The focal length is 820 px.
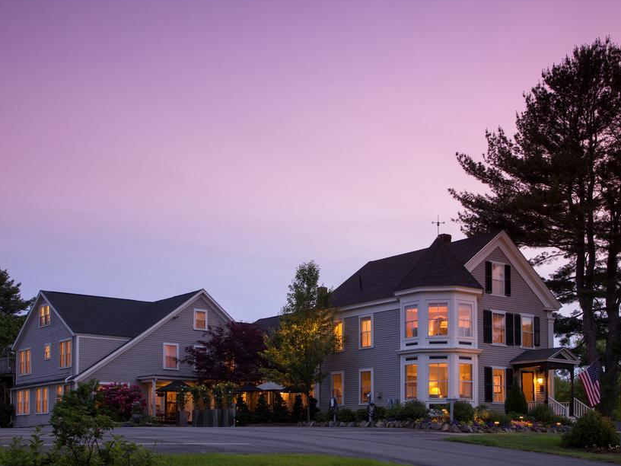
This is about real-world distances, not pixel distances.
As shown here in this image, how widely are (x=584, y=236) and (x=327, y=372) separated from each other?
54.6ft

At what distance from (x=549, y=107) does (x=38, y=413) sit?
36.1 m

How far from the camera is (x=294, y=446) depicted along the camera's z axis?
21876 millimetres

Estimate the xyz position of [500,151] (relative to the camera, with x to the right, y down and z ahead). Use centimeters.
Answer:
(1114, -480, 4777)

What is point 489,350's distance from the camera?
4104cm

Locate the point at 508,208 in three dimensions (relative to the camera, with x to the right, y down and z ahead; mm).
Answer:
(11401, -1421, 46774)

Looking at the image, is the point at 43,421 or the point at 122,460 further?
the point at 43,421

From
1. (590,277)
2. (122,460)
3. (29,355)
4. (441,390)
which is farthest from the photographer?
(29,355)

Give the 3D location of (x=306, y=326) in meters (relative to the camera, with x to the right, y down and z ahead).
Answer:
(-0.22, 4.95, 43.33)

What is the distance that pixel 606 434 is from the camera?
83.1ft

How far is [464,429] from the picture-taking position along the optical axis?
33922 mm

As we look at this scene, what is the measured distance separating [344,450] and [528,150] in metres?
30.1

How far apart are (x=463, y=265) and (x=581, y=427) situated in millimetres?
15798

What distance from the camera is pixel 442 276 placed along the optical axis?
39.5 meters

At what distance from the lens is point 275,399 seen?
151 ft

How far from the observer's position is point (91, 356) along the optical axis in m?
48.3

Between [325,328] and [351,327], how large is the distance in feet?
6.19

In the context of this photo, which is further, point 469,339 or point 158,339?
point 158,339

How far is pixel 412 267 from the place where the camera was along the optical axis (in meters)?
43.0

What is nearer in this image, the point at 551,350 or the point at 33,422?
the point at 551,350

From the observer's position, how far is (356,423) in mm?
39383

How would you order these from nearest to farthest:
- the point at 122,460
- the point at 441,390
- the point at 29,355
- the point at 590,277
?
1. the point at 122,460
2. the point at 441,390
3. the point at 590,277
4. the point at 29,355

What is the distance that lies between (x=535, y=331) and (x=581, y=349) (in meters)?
8.42
